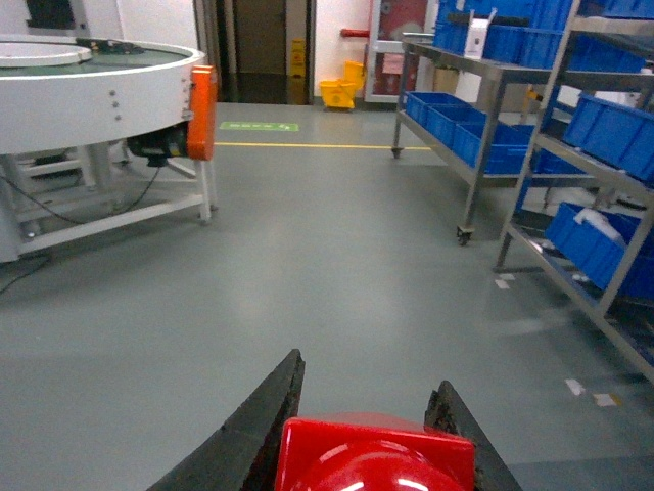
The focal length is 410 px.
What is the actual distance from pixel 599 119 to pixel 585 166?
0.627ft

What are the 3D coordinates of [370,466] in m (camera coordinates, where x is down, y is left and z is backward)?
(0.031, -0.005, -0.060)

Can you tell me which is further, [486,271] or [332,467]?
[486,271]

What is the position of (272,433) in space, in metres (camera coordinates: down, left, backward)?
(0.029, 0.010, -0.067)

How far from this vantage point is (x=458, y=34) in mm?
2455

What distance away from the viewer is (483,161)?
6.440 feet

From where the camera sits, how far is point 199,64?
1928mm

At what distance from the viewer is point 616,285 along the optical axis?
1255mm

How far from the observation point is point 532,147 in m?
1.68

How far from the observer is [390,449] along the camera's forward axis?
0.06m

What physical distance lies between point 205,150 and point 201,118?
144mm

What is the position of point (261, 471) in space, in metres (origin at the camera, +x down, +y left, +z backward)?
(0.033, 0.011, -0.063)

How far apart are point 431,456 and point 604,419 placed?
1.58m

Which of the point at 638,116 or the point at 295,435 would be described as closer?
the point at 295,435

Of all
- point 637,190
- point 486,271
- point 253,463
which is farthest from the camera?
point 486,271

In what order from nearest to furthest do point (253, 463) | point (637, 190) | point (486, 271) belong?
point (253, 463) < point (637, 190) < point (486, 271)

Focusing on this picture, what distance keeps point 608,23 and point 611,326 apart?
3.153 ft

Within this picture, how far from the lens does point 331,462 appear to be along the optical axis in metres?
0.06

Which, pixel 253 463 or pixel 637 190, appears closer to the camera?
pixel 253 463

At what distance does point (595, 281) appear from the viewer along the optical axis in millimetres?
1477

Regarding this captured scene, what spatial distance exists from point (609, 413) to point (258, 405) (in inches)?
63.93

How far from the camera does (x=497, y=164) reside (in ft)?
6.65

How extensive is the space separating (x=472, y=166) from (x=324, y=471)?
225.7 centimetres
